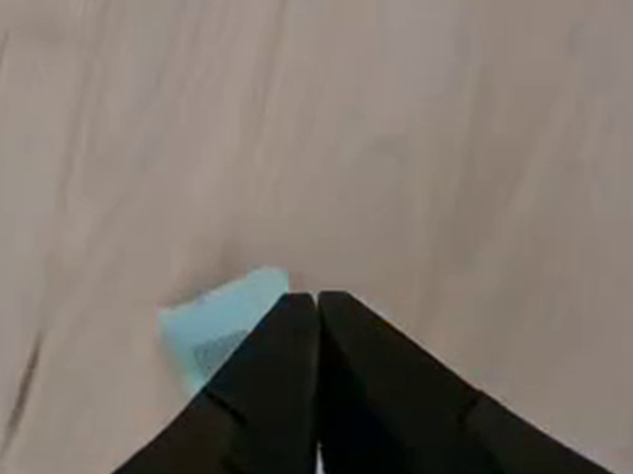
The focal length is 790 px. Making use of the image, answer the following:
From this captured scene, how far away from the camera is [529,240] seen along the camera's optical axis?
186mm

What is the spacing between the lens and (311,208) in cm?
18.5

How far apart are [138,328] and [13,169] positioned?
4.9cm

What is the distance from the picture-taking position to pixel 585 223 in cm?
18.5

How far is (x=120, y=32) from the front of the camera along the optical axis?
0.183m

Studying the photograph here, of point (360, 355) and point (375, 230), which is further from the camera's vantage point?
point (375, 230)

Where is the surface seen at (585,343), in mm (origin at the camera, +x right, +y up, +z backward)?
(59, -23, -187)

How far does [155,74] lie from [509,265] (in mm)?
93

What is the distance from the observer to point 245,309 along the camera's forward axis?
0.609 ft

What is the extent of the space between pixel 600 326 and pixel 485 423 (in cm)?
12.5

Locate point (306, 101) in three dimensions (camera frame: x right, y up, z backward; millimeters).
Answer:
(-3, 32, -184)

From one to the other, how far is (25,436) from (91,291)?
39mm

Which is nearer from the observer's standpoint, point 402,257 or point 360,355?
point 360,355

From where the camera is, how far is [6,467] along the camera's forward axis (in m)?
0.188

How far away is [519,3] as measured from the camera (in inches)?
7.21

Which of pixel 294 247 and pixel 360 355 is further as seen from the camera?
pixel 294 247

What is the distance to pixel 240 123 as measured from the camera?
0.604 ft

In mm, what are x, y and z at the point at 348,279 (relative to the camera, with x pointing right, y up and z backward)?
(7, -10, -186)

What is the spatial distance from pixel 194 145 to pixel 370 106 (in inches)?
1.65

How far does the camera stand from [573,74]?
0.603 ft
